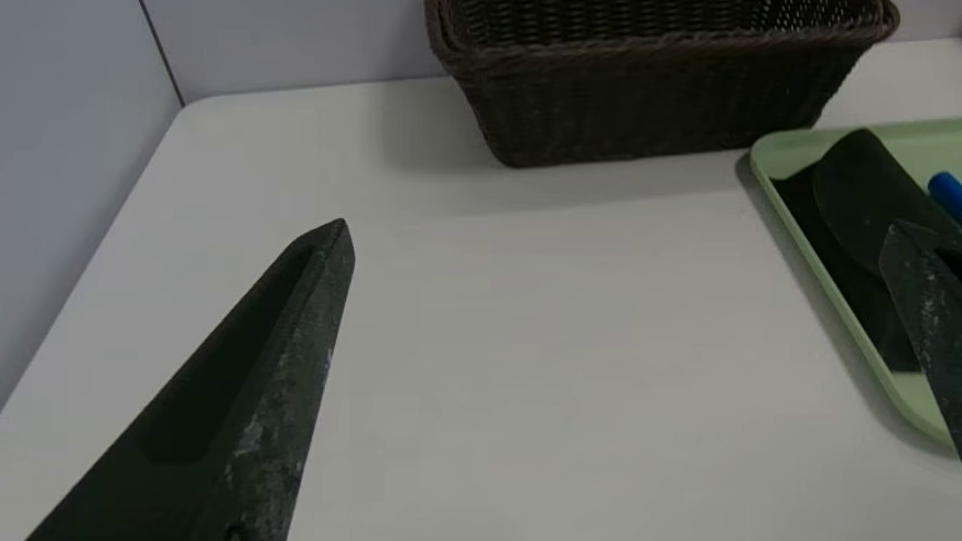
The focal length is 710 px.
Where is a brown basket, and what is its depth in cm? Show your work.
Pixel: (641, 45)
Edge pixels: (439, 60), (897, 22)
Size in the image = √((897 - 439)² + (60 - 22)²) = 460 px
Physical size ≈ 27.9 cm
Depth = focal length · physical size / size in the image = 710 · 27.9 / 460 = 43.1 cm
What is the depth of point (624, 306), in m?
0.393
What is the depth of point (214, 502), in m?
0.069
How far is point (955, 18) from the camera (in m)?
0.636
